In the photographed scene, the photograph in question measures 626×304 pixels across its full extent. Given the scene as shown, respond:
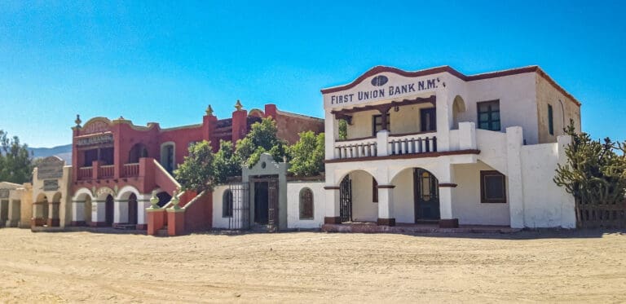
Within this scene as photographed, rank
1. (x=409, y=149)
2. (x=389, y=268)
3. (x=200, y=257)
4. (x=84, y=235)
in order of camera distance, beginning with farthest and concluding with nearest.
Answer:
(x=84, y=235)
(x=409, y=149)
(x=200, y=257)
(x=389, y=268)

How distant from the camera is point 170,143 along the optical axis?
30.4 meters

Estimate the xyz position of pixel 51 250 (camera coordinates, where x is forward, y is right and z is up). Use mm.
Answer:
(19656, -9483, -3580)

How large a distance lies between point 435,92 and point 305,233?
6855mm

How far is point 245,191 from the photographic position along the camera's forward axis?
2302 centimetres

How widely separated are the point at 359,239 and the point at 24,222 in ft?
84.9

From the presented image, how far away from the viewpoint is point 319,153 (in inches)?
869

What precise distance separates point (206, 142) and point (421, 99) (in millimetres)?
10530

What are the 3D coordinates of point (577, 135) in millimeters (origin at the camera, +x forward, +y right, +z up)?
(16547, 8083, 498)

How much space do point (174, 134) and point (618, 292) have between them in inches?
986

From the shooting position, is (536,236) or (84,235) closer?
(536,236)

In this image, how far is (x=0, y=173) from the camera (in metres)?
43.9

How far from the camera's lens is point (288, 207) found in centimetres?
2175

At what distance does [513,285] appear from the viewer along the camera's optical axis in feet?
32.1

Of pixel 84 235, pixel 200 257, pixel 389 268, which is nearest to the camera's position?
pixel 389 268

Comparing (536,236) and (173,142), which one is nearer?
(536,236)

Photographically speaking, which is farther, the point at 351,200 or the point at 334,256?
the point at 351,200

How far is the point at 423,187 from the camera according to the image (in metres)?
20.6

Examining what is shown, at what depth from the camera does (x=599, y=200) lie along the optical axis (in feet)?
50.4

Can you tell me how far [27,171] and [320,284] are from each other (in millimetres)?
42109

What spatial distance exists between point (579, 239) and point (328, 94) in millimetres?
10262

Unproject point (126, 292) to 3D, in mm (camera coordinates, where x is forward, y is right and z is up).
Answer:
(10906, -3751, -2824)

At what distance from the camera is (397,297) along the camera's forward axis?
9344 millimetres
